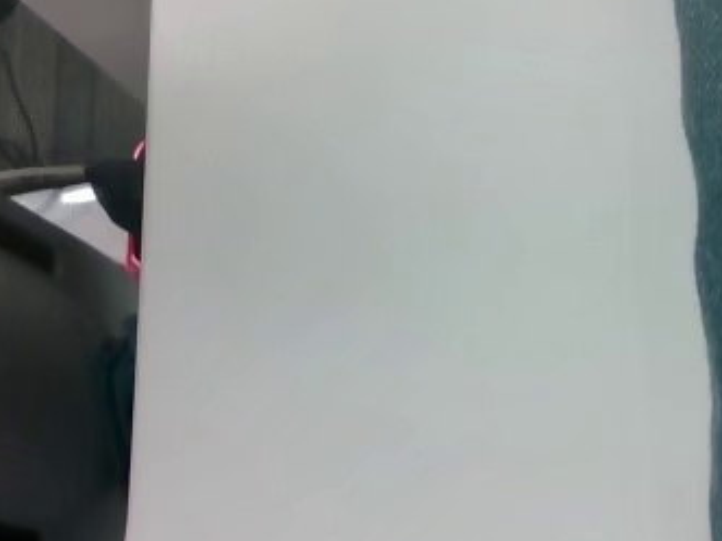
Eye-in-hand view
The table at 420,294 — depth, in cm? Round it. Say it as you would aloud. twenty-four centimetres
What's the distance to the spot at pixel 396,476 from the camera position, in cm? Round it. Say it as you would aloud. twenty-three centimetres
How far back from the lens is the spot at pixel 244,16, in cm? Round it. Say it as you would aloud. twenty-eight centimetres
Depth estimate for the spot at pixel 646,326, please. [cm] Round it. Say it as you would aloud. twenty-two centimetres
Tell me how far into the scene the spot at pixel 181,98 sits, measured from the camera. [cm] Round it. Say it as you would aloud. twenty-eight centimetres
